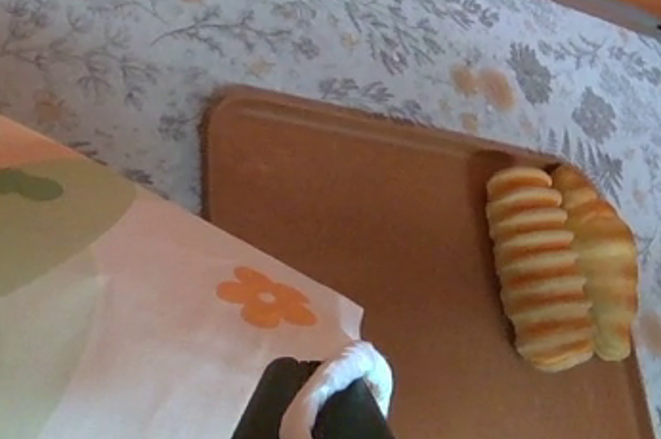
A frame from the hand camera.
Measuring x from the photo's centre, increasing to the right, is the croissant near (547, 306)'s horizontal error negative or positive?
positive
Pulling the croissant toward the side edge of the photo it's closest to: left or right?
right
